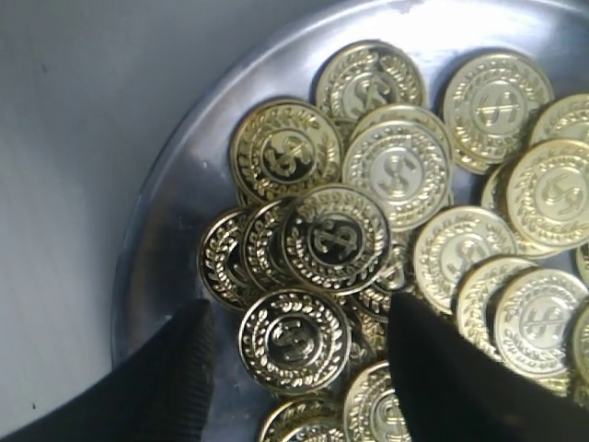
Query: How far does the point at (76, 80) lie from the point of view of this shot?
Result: I'd estimate 14.6 centimeters.
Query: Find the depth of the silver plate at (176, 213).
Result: 13.9 centimeters, roughly.
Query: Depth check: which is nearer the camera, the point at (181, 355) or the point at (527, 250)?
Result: the point at (181, 355)
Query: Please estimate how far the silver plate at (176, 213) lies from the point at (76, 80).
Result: Best guess: 5.4 centimeters.
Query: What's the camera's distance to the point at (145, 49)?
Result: The depth is 14.7 centimeters.
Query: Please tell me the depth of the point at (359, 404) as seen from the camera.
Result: Approximately 13.9 centimeters.
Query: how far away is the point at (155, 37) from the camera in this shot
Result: I'd estimate 14.7 centimeters.
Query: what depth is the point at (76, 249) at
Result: It's roughly 14.5 centimeters from the lens.
